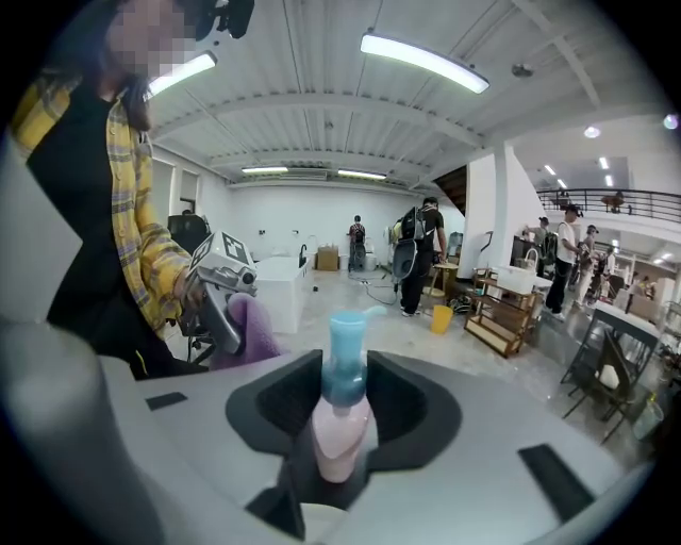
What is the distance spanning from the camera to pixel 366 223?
4888 millimetres

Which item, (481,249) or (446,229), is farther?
(446,229)

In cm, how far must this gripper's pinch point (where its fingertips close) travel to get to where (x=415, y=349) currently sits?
162.3

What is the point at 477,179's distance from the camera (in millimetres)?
2248

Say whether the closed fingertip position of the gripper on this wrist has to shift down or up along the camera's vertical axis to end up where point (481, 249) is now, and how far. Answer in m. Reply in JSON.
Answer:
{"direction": "up", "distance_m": 0.504}

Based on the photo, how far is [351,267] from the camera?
4.858 metres

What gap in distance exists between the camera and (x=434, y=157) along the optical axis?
2747 mm

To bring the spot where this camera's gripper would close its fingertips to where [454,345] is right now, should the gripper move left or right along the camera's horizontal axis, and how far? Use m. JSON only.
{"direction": "right", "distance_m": 1.163}

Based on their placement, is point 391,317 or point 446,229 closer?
point 391,317

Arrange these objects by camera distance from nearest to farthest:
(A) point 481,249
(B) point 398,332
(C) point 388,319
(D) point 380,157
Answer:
(B) point 398,332, (C) point 388,319, (A) point 481,249, (D) point 380,157

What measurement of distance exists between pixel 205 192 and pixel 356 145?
12.988 feet

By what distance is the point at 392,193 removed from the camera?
463.1cm

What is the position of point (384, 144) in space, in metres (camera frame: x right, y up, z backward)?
(0.794, 2.552, -2.624)

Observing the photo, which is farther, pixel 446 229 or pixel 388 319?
pixel 446 229

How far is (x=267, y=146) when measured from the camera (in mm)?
2740

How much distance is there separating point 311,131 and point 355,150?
1.094m

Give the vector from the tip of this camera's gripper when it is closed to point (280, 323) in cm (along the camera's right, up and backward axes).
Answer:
(-69.0, -48.9, -153.4)

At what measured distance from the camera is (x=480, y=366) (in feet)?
3.482

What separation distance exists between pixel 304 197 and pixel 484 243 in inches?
186.15

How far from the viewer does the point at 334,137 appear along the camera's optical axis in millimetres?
2528

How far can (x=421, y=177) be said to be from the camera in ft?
11.662

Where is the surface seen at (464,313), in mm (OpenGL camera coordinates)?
(1823, -611, -2074)

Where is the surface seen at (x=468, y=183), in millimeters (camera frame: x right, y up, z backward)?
(2339, 1690, -2342)

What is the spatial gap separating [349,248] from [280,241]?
2.207 meters

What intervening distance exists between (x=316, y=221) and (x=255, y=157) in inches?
96.04

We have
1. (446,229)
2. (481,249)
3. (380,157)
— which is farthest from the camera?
(446,229)

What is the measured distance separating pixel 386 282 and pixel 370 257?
1.307 m
